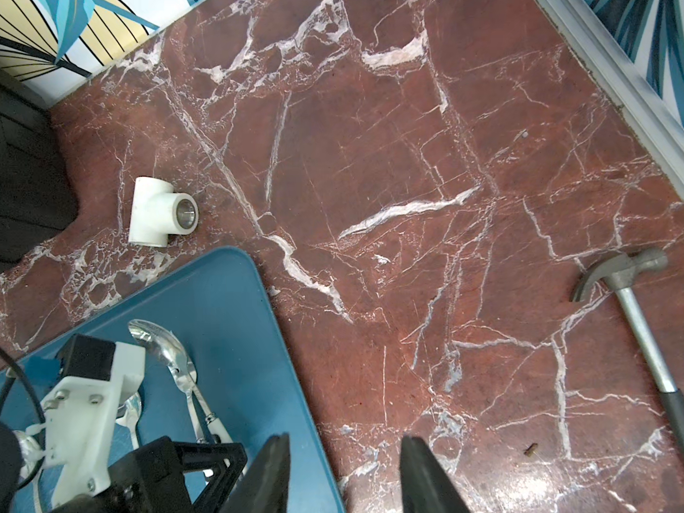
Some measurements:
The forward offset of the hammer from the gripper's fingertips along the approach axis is 11.2 cm.
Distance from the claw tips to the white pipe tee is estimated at 29.3 cm.
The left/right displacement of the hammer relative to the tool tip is 22.1 cm right.
